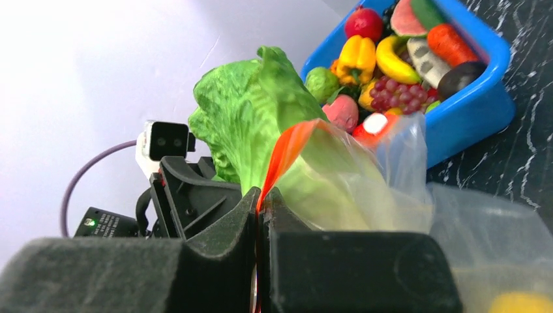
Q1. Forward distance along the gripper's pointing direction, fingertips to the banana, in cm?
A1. 34.3 cm

